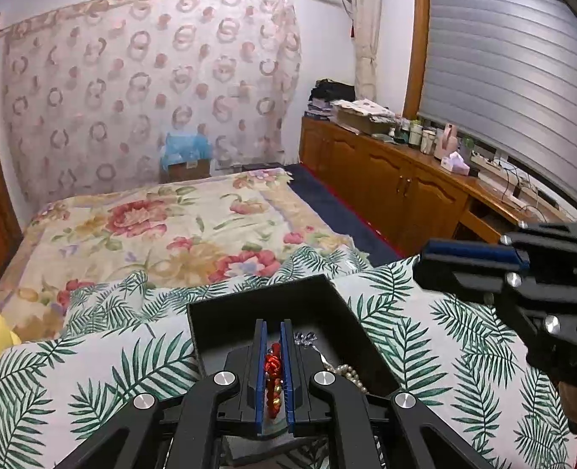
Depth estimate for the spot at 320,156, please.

1.99m

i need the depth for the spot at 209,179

1.25m

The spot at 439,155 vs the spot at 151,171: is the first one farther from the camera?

No

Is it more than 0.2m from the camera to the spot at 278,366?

No

